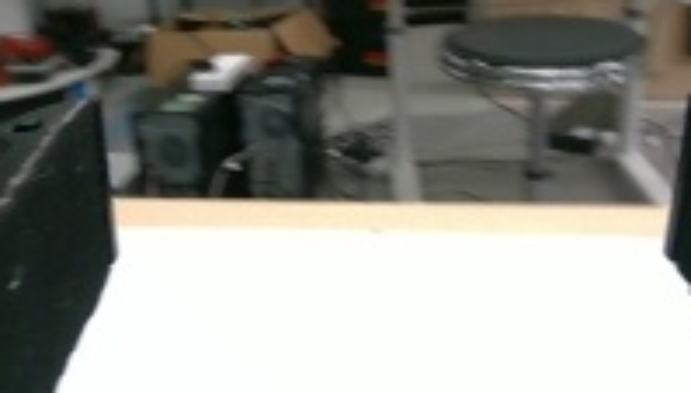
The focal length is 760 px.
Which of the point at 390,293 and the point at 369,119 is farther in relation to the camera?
the point at 369,119

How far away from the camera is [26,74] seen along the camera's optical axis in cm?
288.6

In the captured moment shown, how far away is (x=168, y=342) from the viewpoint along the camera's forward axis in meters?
0.392

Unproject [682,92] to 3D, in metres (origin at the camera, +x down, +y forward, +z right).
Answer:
(-0.363, 2.617, 1.154)

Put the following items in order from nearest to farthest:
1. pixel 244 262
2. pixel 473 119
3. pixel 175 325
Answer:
pixel 175 325, pixel 244 262, pixel 473 119

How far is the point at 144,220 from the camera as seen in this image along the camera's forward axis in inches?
21.68

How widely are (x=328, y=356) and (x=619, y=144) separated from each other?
1863 mm

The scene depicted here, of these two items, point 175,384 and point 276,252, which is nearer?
point 175,384

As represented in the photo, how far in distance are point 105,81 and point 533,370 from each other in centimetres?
322.7

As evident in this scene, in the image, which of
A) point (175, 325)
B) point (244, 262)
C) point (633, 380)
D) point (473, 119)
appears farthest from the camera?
point (473, 119)

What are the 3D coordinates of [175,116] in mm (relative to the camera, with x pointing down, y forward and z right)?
(-180, 1665, -382)

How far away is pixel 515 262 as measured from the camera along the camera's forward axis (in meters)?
0.446

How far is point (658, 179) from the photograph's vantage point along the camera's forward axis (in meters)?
1.894

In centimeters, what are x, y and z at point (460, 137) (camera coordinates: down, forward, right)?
(-19.1, 240.5, 35.9)

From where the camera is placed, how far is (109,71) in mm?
3371

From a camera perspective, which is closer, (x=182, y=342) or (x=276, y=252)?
(x=182, y=342)

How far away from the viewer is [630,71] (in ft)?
3.642

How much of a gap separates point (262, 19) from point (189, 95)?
4.219 feet

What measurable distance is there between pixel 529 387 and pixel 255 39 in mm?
2433

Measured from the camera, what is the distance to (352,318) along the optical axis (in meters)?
0.404

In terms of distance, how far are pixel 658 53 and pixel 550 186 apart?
890 mm

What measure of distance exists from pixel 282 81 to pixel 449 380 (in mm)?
1582

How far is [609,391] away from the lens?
0.345m
